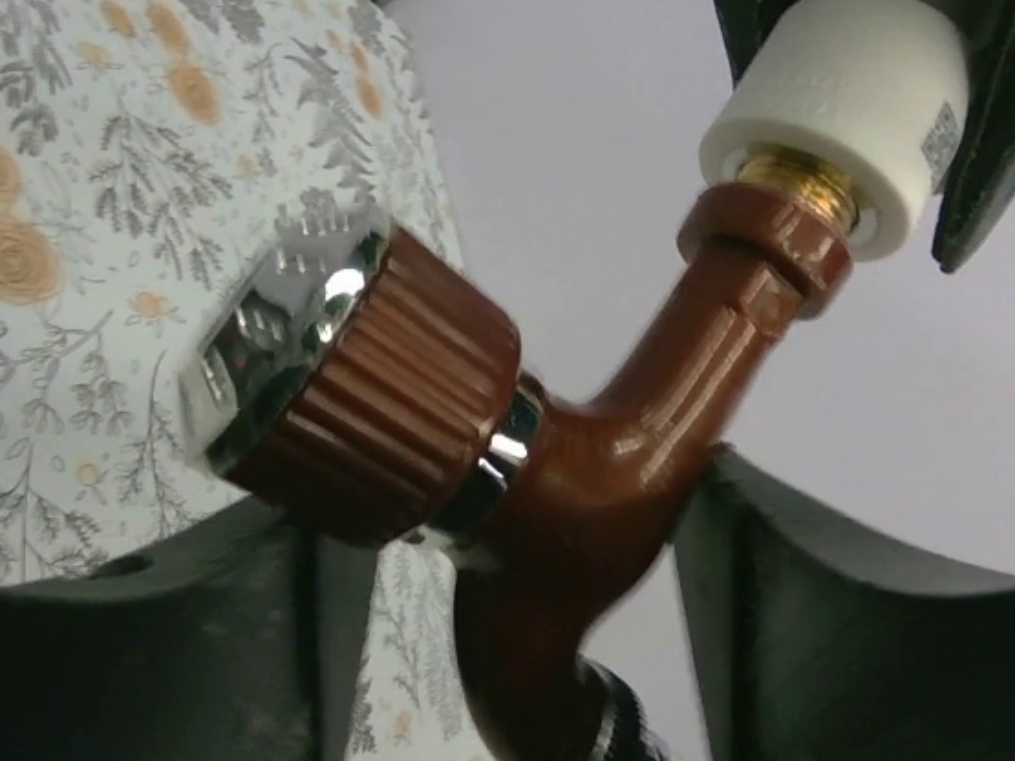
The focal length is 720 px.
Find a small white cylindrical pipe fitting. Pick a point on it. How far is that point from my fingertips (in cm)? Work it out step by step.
Where the fingertips would meet: at (524, 429), depth ≈ 14.9 cm
Small white cylindrical pipe fitting: at (856, 81), depth ≈ 10.8 cm
Forward = object depth - fingertip depth = 10.8 - 14.9 = -4.1 cm
Right of the fingertips ≈ 5.1 cm
Down from the fingertips ≈ -5.8 cm
Straight-line distance = √(forward² + right² + down²) = √((-4.1)² + 5.1² + (-5.8)²) = 8.7 cm
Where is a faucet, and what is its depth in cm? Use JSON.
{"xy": [361, 388], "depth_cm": 7.9}
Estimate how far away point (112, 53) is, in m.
0.386
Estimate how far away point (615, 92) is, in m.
0.708
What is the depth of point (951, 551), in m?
0.592
